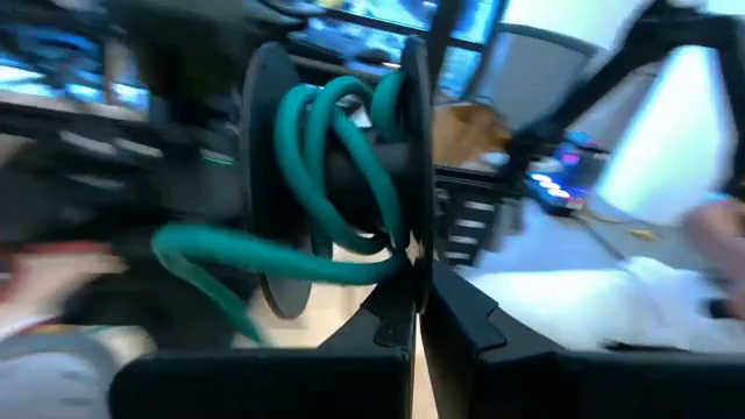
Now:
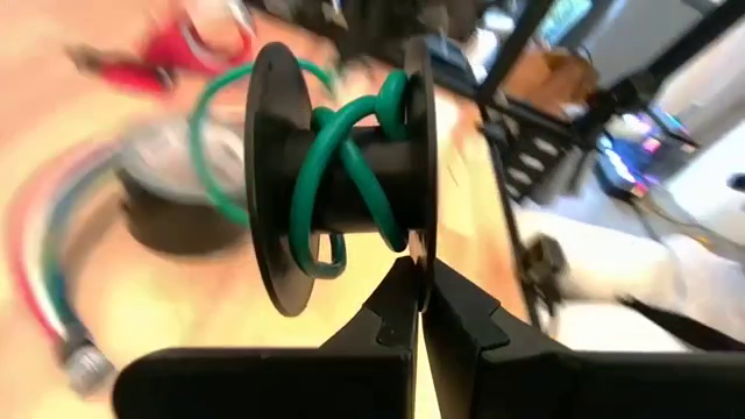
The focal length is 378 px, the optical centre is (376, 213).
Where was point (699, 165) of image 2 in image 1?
[614, 167]
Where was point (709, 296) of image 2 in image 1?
[687, 316]
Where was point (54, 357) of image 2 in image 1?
out of view
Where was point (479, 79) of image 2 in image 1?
hidden
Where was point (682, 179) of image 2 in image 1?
[606, 182]
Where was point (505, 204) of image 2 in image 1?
hidden
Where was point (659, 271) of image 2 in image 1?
[631, 302]
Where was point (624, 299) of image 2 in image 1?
[609, 344]
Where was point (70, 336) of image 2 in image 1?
out of view
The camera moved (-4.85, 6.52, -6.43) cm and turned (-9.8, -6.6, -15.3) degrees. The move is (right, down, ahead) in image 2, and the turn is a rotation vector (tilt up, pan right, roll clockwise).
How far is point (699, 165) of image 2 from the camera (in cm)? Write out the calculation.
Match in image 1: (614, 167)
Lens distortion: small
With the camera's turn undone = (614, 167) rotated by (9.8, 6.6, 15.3) degrees = (699, 172)
Disparity in y = 172 - 165 = 7 px, too small to triangulate
Estimated depth ~ 266.4 cm
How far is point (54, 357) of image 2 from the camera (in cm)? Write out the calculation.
Match in image 1: out of view, so can't triangulate
Estimated depth ~ 24.1 cm
